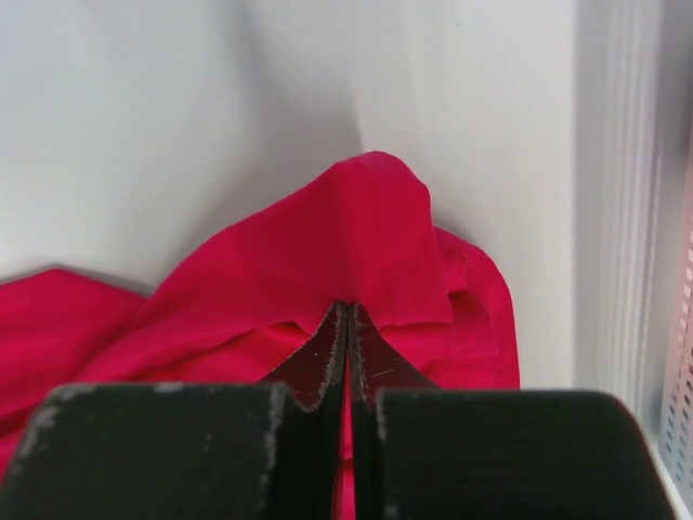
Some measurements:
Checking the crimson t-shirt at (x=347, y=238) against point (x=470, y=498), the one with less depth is point (x=470, y=498).
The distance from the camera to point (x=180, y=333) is 7.1 inches.
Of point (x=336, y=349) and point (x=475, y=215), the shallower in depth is point (x=336, y=349).
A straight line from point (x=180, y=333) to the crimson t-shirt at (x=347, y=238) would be 3.4 inches long.
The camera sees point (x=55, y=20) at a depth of 7.2 inches.
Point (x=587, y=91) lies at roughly 8.2 inches from the camera.
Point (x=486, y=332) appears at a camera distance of 7.4 inches.
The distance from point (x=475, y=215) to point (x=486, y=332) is 2.7 inches.
